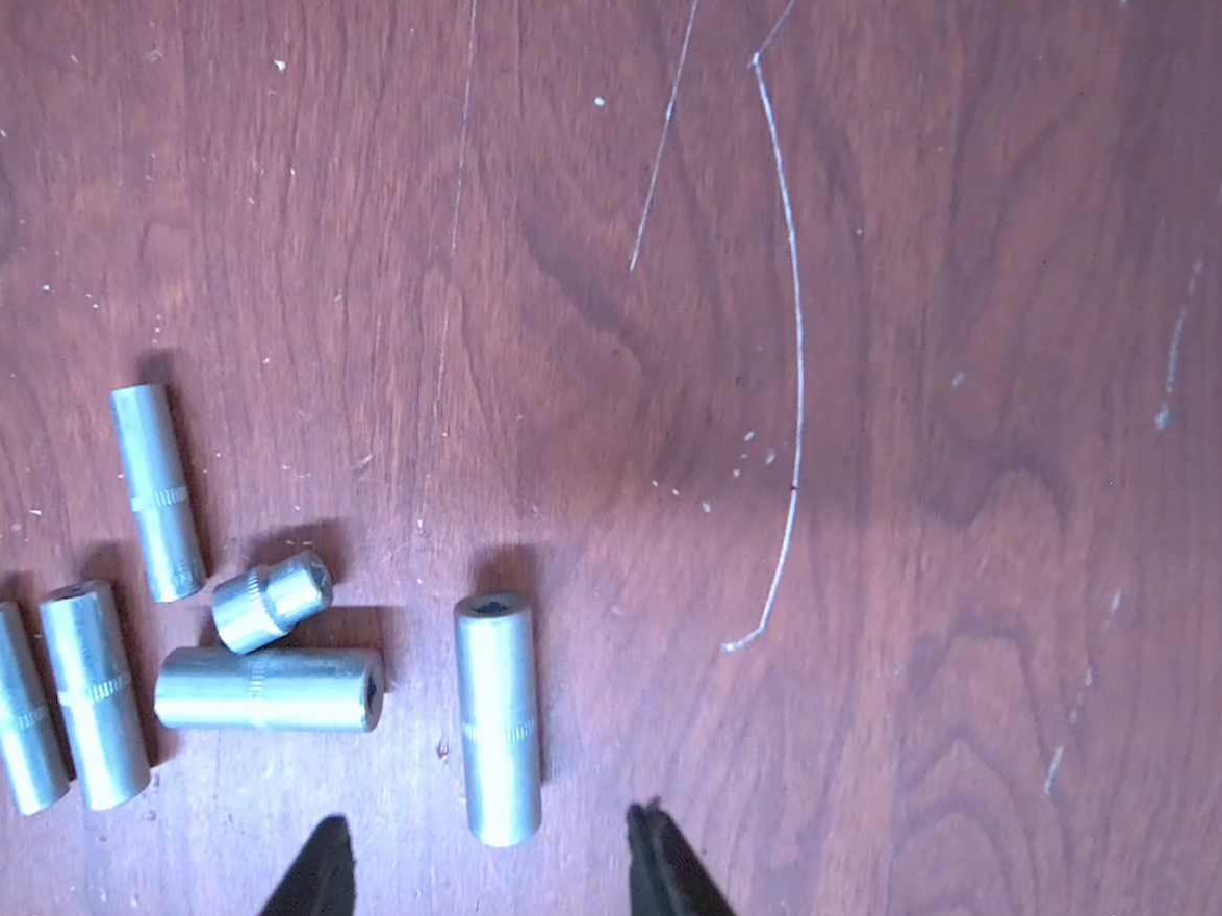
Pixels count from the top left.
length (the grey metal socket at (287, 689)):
4.9cm.
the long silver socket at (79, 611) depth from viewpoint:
15.6cm.
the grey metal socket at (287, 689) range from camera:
14.8cm.
